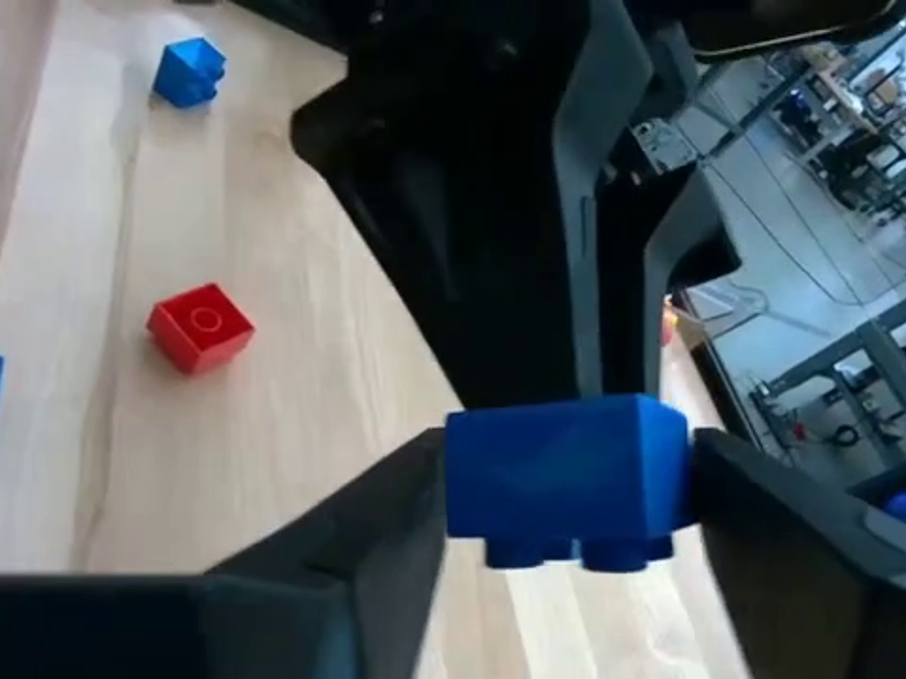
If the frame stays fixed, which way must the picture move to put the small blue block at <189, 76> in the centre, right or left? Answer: Right.
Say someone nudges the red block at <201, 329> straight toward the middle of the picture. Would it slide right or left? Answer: Right.
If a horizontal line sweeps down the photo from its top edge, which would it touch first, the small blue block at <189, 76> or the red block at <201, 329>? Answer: The small blue block.
